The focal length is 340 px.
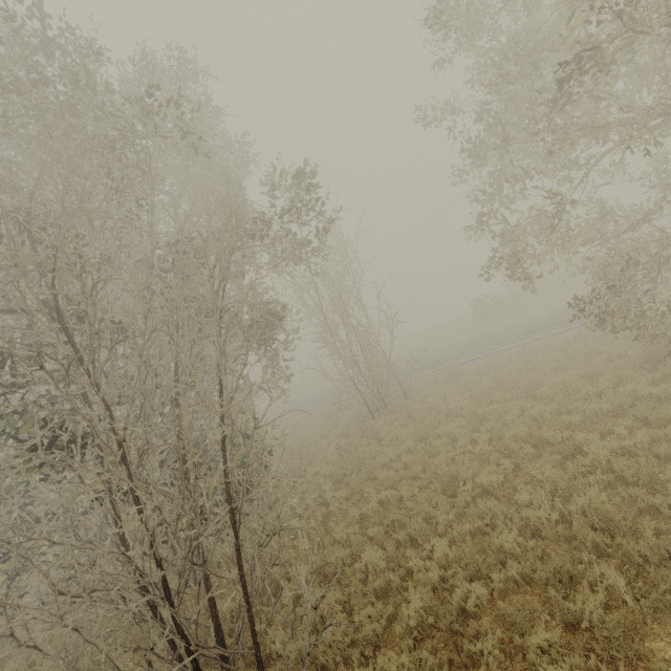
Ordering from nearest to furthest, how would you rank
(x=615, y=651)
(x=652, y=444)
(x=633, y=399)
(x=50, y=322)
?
(x=615, y=651)
(x=50, y=322)
(x=652, y=444)
(x=633, y=399)

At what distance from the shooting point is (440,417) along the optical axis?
13.4m

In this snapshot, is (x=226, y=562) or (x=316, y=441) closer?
(x=226, y=562)

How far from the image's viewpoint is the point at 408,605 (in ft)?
19.0

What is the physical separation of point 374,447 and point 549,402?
20.6 ft

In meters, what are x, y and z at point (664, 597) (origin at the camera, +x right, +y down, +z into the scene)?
(4.29, 3.41, 4.38)

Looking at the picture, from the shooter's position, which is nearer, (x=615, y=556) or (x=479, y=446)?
(x=615, y=556)

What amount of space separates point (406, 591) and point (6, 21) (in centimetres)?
1370

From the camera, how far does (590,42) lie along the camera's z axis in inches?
239

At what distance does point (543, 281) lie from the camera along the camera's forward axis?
29.3 meters

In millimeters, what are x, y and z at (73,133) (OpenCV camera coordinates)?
(-6158, -4751, 7898)

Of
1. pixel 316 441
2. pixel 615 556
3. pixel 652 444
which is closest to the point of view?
pixel 615 556

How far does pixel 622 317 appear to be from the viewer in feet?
32.6

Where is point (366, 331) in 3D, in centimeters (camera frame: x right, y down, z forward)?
(160, -19, 1741)

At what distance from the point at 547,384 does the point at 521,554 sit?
25.7 feet

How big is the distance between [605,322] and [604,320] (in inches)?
3.0

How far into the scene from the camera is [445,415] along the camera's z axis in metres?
13.9

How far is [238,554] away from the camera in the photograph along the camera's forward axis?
488 cm

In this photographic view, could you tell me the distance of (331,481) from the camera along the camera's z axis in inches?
477

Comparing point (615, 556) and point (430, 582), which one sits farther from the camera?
point (430, 582)

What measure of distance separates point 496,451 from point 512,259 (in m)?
6.09

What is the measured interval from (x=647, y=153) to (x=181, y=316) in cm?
1097
